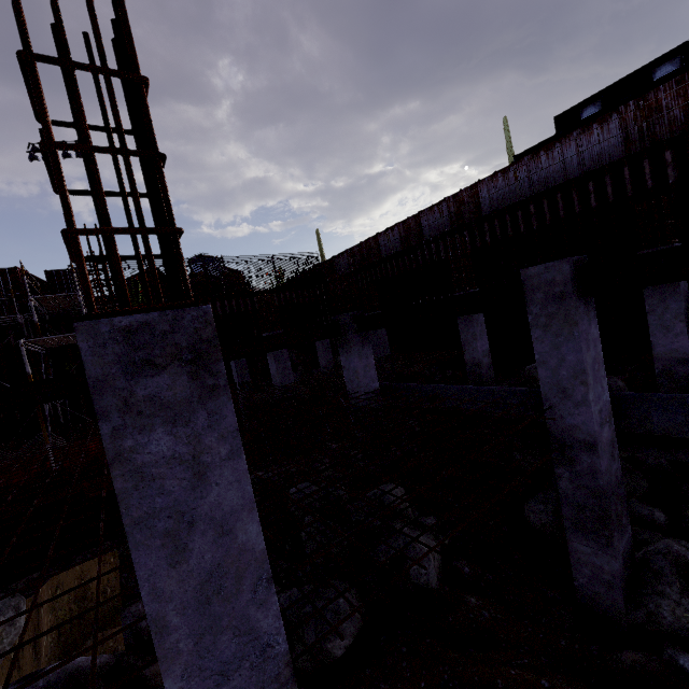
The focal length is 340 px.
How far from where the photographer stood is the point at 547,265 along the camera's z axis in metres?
4.55

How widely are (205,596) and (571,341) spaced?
477 cm

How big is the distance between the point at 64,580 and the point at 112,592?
178cm

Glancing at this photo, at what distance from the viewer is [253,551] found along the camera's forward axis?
1927 mm

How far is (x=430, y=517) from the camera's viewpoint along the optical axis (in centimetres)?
716

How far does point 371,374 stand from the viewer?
8.82 meters

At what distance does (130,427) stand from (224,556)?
85cm

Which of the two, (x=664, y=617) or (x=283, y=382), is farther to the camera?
(x=283, y=382)

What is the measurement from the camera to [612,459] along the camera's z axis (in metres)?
4.71

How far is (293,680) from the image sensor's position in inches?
79.0

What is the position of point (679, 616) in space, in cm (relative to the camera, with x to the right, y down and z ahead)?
(425, 345, 437)

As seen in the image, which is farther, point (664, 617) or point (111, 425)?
point (664, 617)

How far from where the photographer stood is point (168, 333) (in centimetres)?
176

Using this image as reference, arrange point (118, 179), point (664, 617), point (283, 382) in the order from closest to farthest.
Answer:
point (118, 179), point (664, 617), point (283, 382)

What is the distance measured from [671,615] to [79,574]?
9.87m

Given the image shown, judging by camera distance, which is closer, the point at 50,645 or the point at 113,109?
the point at 113,109

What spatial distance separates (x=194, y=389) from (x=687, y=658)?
613 centimetres

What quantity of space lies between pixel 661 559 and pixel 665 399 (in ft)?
7.71

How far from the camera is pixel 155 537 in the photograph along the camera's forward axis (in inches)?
65.7

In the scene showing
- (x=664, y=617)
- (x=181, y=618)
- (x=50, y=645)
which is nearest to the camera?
(x=181, y=618)

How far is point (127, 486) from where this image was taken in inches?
63.8

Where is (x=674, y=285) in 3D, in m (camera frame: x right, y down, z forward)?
(6.96, -1.24, 7.27)

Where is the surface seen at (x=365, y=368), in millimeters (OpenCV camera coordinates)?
(531, 613, 8719)
